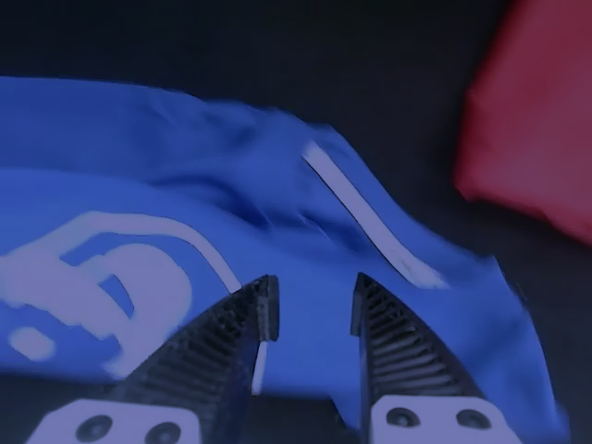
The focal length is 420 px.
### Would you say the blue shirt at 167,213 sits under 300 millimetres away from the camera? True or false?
true

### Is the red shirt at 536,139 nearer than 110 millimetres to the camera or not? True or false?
false

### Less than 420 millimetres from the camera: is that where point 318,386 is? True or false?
true

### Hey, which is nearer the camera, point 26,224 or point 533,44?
point 533,44

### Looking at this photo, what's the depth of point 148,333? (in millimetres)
235 millimetres

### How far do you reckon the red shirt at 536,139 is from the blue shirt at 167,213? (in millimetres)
185 millimetres

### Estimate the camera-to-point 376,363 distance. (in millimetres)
91 millimetres

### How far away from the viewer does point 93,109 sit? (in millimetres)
226 millimetres

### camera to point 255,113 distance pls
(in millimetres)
223 millimetres

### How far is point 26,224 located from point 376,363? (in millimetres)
215 millimetres

